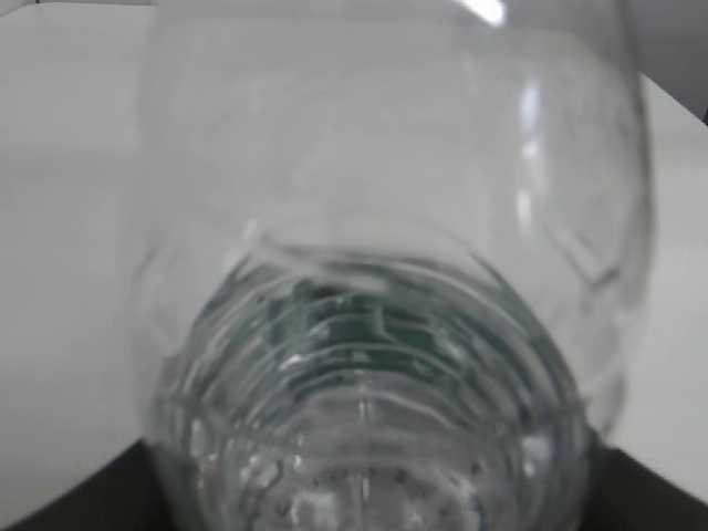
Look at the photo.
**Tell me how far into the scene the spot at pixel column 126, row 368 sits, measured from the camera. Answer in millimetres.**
About 200 millimetres.

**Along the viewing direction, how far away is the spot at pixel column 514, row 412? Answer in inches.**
The depth is 4.0 inches.

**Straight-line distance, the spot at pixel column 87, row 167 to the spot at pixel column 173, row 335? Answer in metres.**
roughly 0.145 metres

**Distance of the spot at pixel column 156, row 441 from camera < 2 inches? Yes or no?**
No.

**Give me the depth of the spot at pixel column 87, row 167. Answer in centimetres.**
Depth: 30.6 centimetres.

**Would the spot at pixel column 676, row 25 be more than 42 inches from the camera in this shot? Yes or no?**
No.

